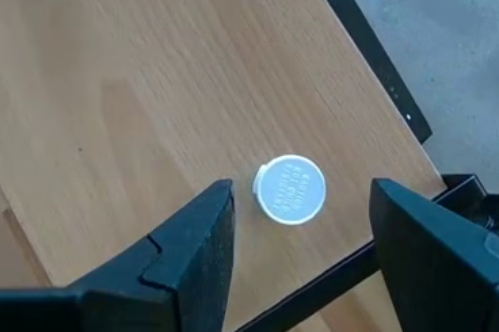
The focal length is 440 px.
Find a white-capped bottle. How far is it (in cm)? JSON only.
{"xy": [290, 191], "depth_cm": 16.5}
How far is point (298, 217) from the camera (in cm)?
16.4
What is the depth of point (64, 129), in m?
0.224
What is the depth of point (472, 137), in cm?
124.3
